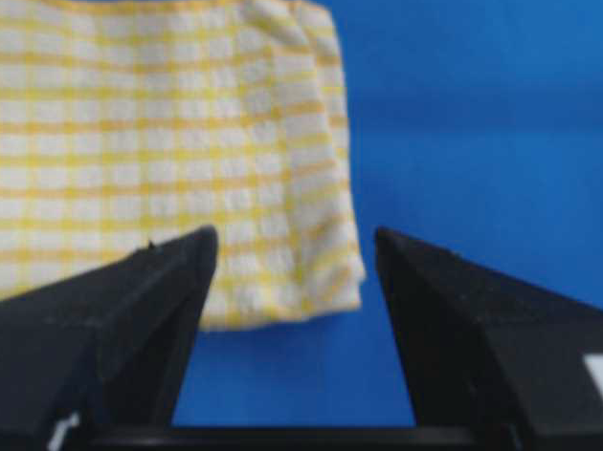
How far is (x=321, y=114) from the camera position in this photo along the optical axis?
239 mm

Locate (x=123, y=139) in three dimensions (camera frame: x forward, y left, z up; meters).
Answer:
(0.232, 0.068, 0.033)

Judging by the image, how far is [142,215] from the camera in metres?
0.224

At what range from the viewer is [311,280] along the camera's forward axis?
0.724ft

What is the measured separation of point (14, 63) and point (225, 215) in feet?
0.324

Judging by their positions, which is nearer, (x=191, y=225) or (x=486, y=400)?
(x=486, y=400)

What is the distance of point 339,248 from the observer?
221mm

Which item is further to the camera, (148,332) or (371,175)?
(371,175)

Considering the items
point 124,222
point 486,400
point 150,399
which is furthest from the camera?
point 124,222

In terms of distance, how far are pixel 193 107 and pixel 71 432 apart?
17.4cm

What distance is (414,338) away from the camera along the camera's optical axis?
0.136 meters

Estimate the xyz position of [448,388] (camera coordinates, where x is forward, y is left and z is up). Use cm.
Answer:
(12.4, -3.0, -3.3)

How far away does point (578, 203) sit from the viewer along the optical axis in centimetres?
26.4

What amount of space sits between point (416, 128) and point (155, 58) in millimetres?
113

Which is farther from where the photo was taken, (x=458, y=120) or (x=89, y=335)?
(x=458, y=120)

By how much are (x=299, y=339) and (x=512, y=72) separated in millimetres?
155

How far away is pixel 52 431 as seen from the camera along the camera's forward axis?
0.085 metres

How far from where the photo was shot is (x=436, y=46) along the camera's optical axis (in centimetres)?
27.4

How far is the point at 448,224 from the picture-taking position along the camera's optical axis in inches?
10.00

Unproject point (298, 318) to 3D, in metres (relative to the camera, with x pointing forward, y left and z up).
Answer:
(0.219, 0.001, -0.034)

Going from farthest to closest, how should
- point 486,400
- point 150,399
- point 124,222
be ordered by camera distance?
point 124,222 → point 150,399 → point 486,400
